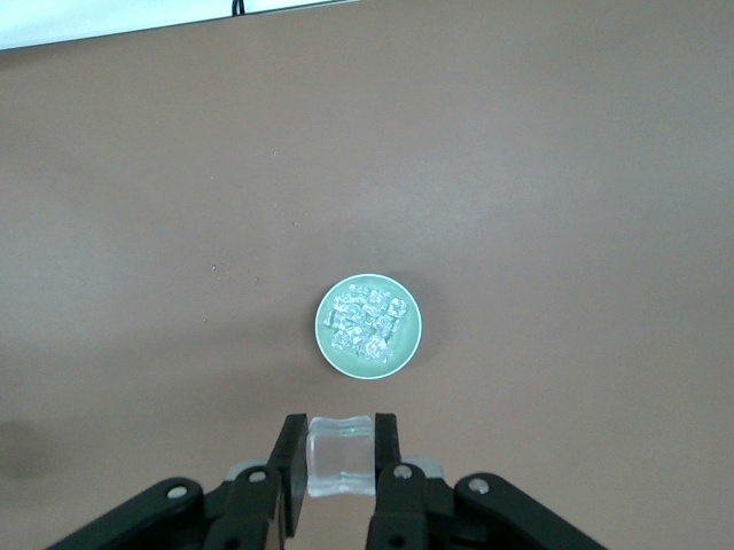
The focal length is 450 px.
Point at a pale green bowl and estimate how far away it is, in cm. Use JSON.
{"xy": [404, 344], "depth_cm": 58.4}
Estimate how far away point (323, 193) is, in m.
0.61
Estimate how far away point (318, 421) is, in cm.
17.2
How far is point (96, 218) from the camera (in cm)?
60.7
